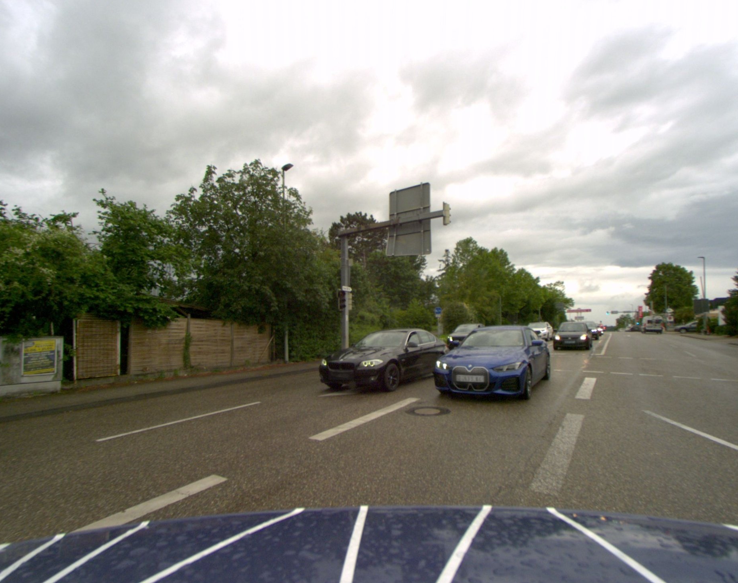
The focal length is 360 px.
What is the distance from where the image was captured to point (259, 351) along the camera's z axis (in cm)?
1490

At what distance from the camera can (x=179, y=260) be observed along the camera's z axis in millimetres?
12474

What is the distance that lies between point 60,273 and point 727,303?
1711 inches

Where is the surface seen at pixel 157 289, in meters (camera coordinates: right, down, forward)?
(-8.46, -0.05, 14.46)

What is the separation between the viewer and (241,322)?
14.3m

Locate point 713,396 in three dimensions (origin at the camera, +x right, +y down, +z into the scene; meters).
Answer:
(7.13, 2.19, 7.48)

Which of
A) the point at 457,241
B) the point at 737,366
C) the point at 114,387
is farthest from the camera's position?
the point at 457,241

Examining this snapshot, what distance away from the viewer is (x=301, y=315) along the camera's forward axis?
1571cm

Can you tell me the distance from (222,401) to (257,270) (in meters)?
9.49

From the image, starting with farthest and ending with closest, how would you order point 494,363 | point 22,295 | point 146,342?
point 146,342 → point 22,295 → point 494,363

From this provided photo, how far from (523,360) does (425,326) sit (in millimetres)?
41688

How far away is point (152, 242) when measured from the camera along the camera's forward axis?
12.5 meters

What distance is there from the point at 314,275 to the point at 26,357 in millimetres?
10022

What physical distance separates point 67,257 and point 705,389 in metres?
14.9

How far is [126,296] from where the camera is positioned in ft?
33.1

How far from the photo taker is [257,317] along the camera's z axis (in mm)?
14796

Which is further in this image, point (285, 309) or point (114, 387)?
point (285, 309)

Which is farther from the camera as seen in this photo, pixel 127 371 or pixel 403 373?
pixel 127 371

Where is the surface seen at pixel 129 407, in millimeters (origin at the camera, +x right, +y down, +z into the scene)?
(-5641, 2736, 8292)

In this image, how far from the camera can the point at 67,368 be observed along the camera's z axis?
10.8m

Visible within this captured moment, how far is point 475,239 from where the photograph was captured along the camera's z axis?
1632 inches

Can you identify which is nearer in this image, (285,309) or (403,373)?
(403,373)

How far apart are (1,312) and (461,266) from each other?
4008 cm
